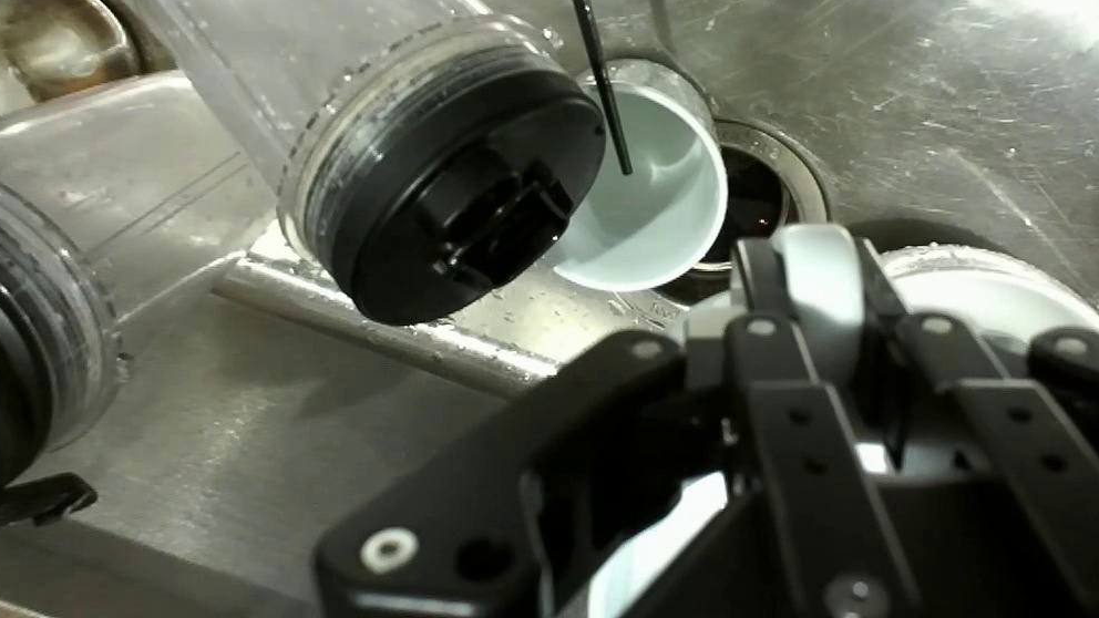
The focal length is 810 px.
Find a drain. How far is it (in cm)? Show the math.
Position in the image: (777, 198)
Opposite edges: (698, 300), (786, 145)
Apparent size = √((786 − 698)² + (300 − 145)²) = 178 px
True size ≈ 9.1 cm
Depth = focal length × true size / apparent size = 810 × 9.1 / 178 = 41.4 cm
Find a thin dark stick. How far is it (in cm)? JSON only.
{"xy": [591, 40], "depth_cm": 28.8}
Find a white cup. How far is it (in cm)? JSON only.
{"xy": [644, 226], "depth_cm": 35.1}
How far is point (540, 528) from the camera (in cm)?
9.3
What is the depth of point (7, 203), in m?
0.22
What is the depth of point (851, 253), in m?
0.15
